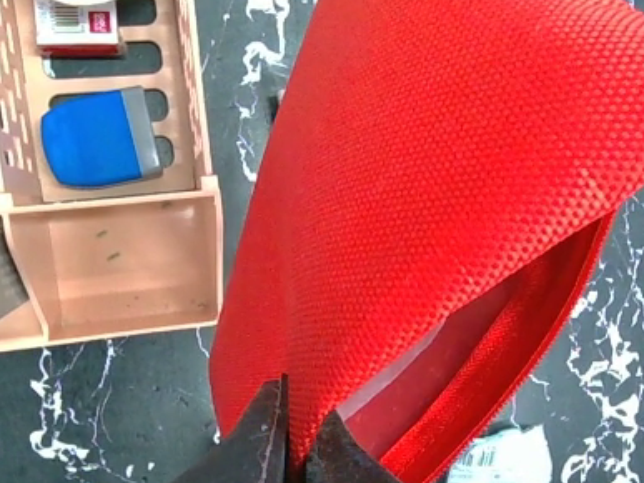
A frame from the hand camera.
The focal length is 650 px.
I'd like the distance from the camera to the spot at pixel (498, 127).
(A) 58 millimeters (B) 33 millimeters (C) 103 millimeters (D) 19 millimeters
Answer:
(C)
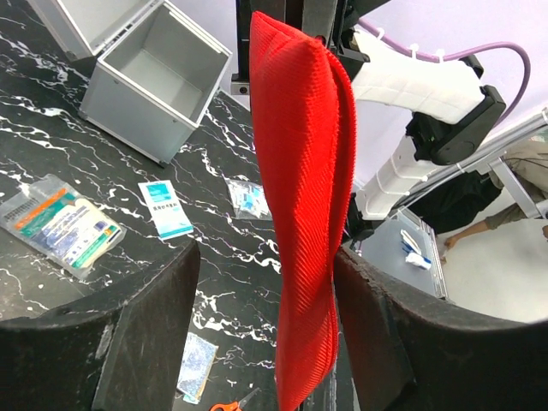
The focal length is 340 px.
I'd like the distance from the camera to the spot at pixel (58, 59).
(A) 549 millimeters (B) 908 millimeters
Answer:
(A)
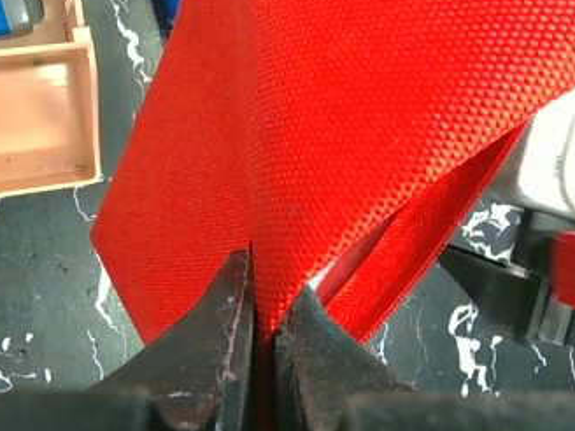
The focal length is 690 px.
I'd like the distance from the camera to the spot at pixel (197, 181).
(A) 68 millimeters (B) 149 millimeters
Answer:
(B)
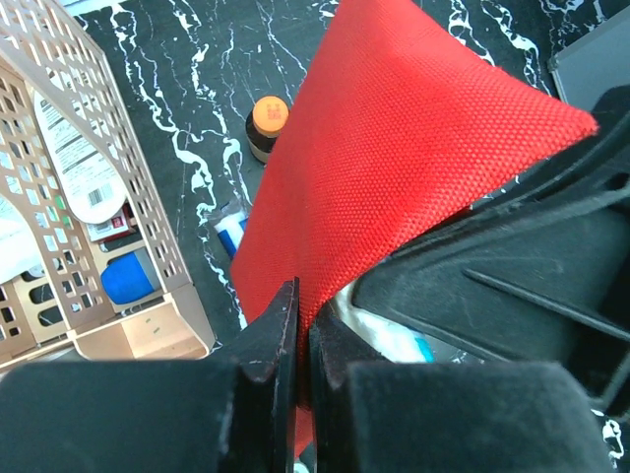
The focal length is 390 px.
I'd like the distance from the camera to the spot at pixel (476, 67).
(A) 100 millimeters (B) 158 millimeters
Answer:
(A)
